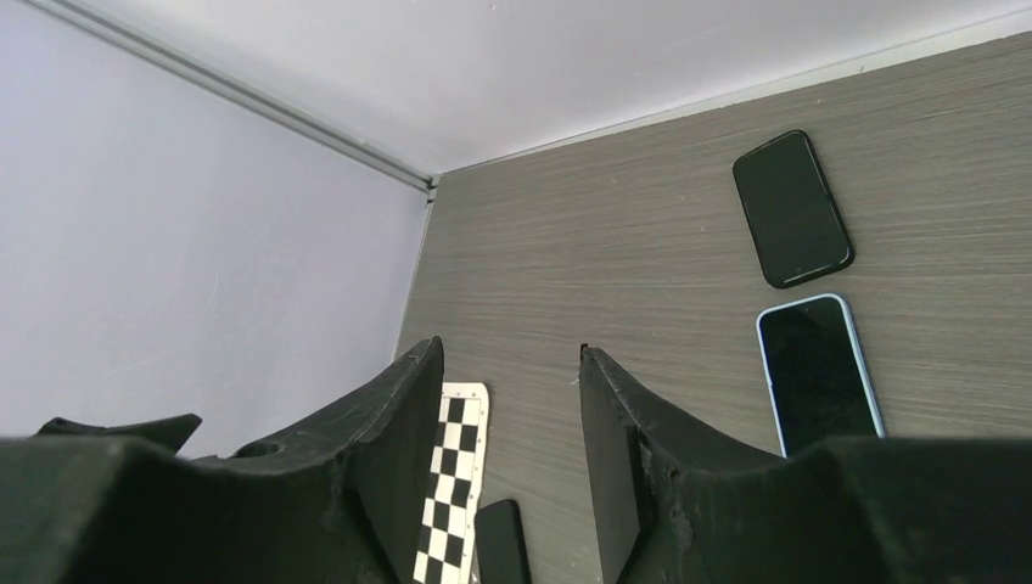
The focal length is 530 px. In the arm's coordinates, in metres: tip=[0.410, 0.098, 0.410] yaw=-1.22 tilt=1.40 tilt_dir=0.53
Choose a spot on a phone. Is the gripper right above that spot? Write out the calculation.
Phone: pixel (797, 228)
Spot straight below the gripper: (872, 473)
Error right in the image: about -0.004 m
Error up in the image: about 0.216 m
Image right, in the arm's axes = (cos(yaw), sin(yaw)) = (cos(-1.22), sin(-1.22)) = (0.344, -0.939)
Image up, in the arm's axes = (-sin(yaw), cos(yaw)) = (0.939, 0.344)
Move = error right * image right + error up * image up = -0.004 * (0.344, -0.939) + 0.216 * (0.939, 0.344) = (0.201, 0.078) m
New position = tip + move = (0.410, 0.098) + (0.201, 0.078) = (0.611, 0.176) m
Distance to move = sqrt(0.201^2 + 0.078^2) = 0.216 m
Lined up (within 0.02 m)? 0.216 >= 0.02, so no
